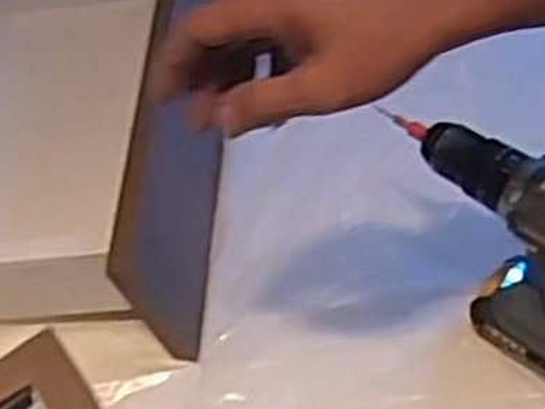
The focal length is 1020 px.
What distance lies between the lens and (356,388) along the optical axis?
870 mm

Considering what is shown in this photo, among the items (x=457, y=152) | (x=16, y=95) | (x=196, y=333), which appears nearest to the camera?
(x=457, y=152)

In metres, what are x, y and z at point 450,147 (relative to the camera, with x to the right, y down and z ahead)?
(0.132, -0.042, 0.751)

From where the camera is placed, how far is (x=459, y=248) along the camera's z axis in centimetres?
91.9

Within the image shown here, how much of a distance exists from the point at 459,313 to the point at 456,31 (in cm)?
44.7

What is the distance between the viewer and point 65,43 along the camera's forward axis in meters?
1.045

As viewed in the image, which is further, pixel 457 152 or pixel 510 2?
pixel 457 152

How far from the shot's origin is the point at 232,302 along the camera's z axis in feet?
3.017

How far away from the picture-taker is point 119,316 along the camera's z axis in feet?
2.996

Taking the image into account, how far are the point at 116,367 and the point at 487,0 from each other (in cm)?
54.4

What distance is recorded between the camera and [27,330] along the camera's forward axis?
0.936 metres

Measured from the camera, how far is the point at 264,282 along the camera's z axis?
0.924m

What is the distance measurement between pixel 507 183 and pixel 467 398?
0.221 m

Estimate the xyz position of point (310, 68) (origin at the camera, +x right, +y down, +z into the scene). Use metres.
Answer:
(0.018, -0.064, 0.483)

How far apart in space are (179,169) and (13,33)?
0.269 metres

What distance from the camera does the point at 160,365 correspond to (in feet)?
2.989

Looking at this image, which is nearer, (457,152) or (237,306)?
(457,152)

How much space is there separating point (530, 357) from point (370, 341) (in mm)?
136

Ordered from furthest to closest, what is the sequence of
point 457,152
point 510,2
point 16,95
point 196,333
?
1. point 16,95
2. point 196,333
3. point 457,152
4. point 510,2

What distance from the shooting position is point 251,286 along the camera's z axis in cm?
92.4

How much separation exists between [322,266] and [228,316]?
0.306 ft

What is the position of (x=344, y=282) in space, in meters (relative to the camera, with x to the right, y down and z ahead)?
(0.065, 0.069, 0.920)
